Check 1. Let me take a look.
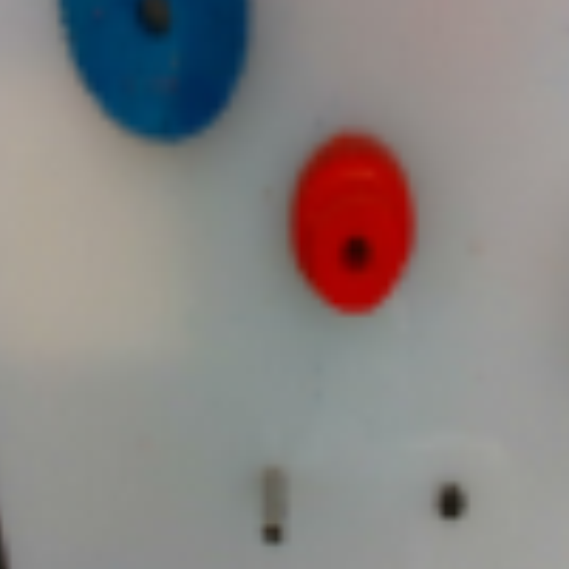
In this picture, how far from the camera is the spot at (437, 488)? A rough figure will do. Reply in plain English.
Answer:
Depth: 34 centimeters.
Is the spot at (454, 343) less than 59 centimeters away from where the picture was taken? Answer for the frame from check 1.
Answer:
yes
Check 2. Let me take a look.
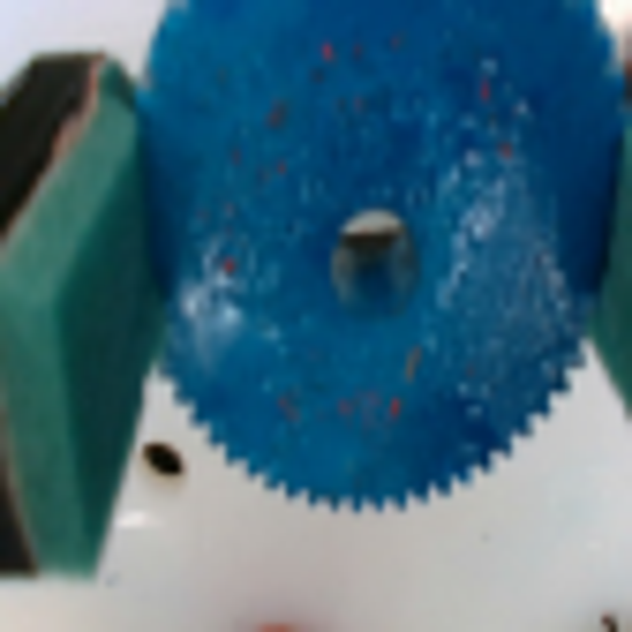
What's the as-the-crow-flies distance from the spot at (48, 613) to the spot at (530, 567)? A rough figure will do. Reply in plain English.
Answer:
I'd say 32 centimeters.
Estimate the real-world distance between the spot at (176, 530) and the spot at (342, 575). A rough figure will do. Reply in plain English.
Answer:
It's about 10 centimeters.
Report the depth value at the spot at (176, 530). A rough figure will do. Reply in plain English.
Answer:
The depth is 32 centimeters.
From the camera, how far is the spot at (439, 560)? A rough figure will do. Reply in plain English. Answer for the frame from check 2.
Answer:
Maybe 32 centimeters.
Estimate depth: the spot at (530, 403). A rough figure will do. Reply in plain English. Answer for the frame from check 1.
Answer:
32 centimeters or so.
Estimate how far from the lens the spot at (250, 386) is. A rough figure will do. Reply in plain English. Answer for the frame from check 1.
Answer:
33 centimeters.
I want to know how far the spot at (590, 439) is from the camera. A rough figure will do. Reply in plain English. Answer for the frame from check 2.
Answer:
Roughly 30 centimeters from the viewpoint.
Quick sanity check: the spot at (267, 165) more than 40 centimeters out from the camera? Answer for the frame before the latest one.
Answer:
no
